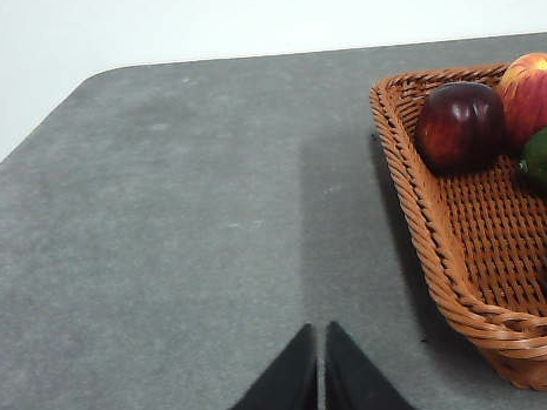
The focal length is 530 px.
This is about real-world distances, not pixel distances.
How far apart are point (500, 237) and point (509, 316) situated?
12.8cm

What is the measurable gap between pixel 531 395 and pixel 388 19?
21.58 inches

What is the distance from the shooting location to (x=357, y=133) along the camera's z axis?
0.478 metres

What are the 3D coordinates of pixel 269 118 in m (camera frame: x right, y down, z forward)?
(-0.003, -0.086, 0.531)

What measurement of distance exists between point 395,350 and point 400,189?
0.084 metres

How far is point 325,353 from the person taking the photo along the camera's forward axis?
0.879 feet

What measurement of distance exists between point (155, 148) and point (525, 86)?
1.025ft

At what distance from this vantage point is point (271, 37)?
0.689 m

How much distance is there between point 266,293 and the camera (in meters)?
0.311

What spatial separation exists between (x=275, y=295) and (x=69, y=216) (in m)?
0.185

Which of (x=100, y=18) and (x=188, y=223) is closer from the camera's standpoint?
(x=188, y=223)

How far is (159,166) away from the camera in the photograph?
0.464 meters

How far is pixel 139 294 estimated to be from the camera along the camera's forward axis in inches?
12.79

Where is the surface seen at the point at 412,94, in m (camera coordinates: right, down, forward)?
(0.110, -0.088, 0.417)

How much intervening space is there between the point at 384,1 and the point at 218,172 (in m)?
0.364

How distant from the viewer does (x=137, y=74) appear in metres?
0.698

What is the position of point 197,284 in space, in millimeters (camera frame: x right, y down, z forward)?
(-46, 48, 325)

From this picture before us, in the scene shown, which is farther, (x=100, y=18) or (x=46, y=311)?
(x=100, y=18)

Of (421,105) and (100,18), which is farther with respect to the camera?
(100,18)

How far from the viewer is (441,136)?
352 mm

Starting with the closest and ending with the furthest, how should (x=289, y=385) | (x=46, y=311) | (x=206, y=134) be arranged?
(x=289, y=385) < (x=46, y=311) < (x=206, y=134)

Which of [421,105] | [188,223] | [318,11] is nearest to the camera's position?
[188,223]

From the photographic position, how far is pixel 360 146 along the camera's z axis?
1.497 feet
